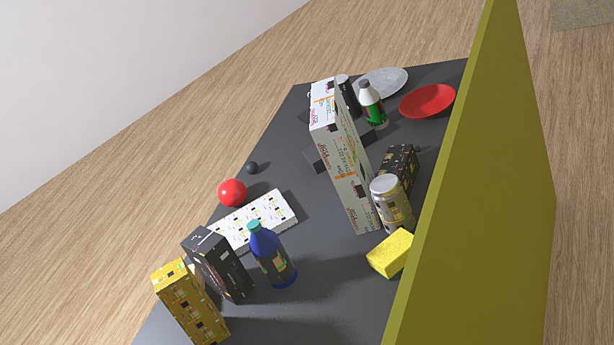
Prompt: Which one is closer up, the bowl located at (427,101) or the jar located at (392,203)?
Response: The jar is nearer.

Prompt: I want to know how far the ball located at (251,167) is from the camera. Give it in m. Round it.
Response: I'd say 1.8 m.

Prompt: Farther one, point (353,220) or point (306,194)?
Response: I'd go with point (306,194).

